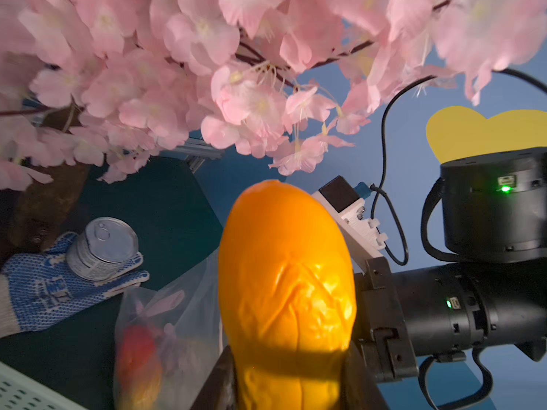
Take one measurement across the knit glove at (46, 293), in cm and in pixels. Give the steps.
True size ≈ 9.0 cm
Edges: (28, 253), (59, 321)
Apparent size = √((59 − 28)² + (321 − 253)²) = 75 px
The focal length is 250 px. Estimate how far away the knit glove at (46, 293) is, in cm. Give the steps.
Distance = focal length × true size / apparent size = 250 × 9.0 / 75 = 30.0 cm
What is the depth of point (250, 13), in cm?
12.6
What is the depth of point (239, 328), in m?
0.075
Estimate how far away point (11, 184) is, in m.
0.175
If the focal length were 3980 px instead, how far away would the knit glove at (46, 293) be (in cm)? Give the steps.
Distance = focal length × true size / apparent size = 3980 × 9.0 / 75 = 477.6 cm
